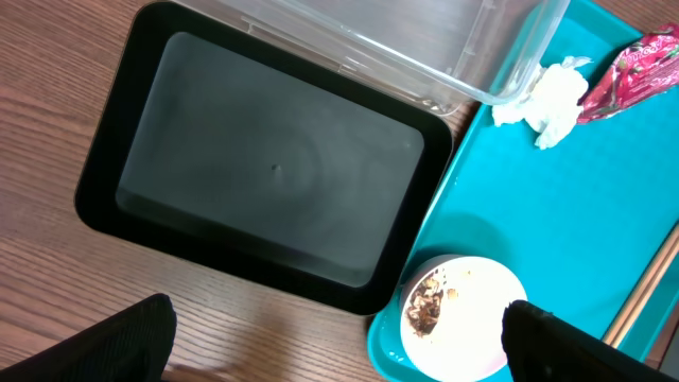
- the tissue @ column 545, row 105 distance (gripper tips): 30.9 cm.
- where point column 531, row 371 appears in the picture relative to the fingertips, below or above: Below.
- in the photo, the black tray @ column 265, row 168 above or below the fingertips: Above.
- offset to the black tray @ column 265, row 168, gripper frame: Left 6.9 cm; down 4.7 cm; forward 22.2 cm.
